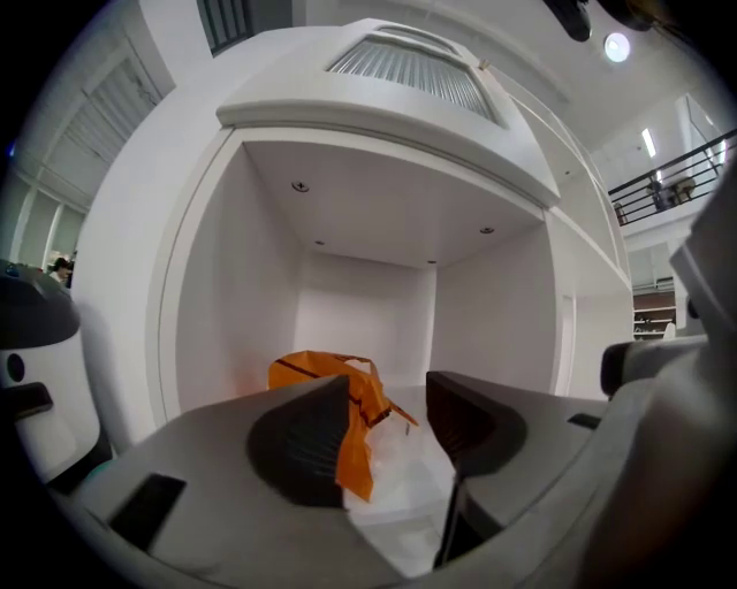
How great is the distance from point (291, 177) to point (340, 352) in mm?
248

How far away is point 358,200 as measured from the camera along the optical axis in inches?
5.38

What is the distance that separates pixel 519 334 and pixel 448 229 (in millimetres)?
130

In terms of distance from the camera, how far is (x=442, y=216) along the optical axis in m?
0.15

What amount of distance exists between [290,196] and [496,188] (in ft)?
0.55

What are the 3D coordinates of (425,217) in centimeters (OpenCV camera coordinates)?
(5.0, -7.3, 15.4)

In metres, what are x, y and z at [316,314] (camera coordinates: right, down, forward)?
(-0.092, 0.033, 0.275)

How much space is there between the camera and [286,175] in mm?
103

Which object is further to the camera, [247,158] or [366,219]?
[366,219]

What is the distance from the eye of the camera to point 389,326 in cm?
29.2

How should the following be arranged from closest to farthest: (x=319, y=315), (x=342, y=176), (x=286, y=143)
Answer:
(x=286, y=143) → (x=342, y=176) → (x=319, y=315)

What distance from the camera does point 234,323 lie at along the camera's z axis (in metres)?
0.11

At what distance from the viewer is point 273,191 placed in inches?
4.68

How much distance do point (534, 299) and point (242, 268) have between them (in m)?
0.25

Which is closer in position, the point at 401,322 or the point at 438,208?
the point at 438,208

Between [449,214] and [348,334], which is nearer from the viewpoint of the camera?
[449,214]

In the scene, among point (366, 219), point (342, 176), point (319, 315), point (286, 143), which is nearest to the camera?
point (286, 143)

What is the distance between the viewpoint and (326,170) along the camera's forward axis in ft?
0.34

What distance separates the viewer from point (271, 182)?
108 millimetres

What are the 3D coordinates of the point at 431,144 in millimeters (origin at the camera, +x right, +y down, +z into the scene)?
(39, -99, 90)

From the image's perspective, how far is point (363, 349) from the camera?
282 millimetres

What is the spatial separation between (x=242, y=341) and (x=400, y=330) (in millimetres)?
233

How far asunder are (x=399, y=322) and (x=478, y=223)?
7.75 inches
